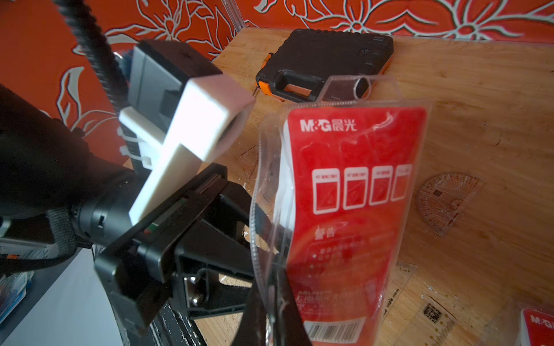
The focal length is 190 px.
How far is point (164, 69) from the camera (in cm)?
9.0
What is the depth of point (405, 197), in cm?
10.5
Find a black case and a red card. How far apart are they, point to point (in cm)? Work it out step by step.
Black case: at (316, 54), depth ≈ 45.0 cm
Red card: at (356, 148), depth ≈ 8.6 cm
Difference in the image plane ≈ 24.7 cm
Depth difference = 45.0 - 8.6 = 36.4 cm
Total distance = √(difference in the image plane² + depth difference²) = √(24.7² + 36.4²) = 44.0 cm
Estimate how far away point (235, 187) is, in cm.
15.4
